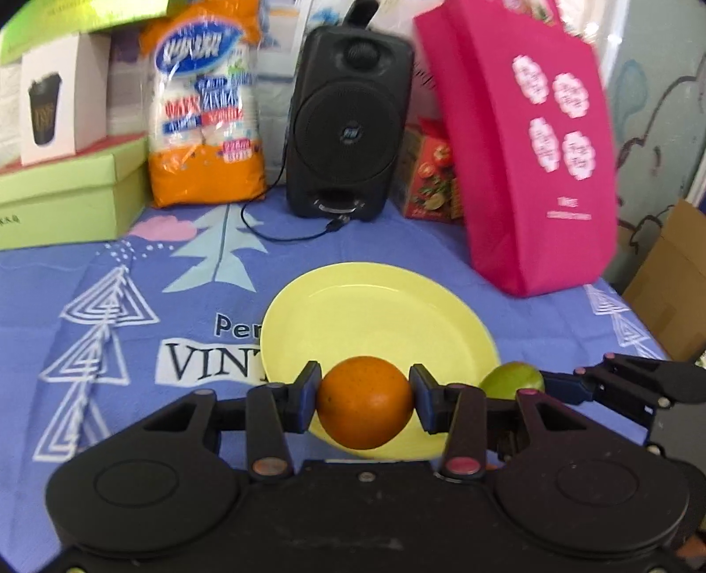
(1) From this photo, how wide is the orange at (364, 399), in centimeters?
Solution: 3.8cm, roughly.
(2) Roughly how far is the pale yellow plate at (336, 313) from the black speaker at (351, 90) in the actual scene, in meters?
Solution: 0.224m or so.
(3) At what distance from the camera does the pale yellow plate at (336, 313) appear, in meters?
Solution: That's 0.273m.
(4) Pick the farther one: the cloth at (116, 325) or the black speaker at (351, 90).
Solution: The black speaker.
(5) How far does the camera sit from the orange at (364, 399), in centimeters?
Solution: The depth is 11.6cm.
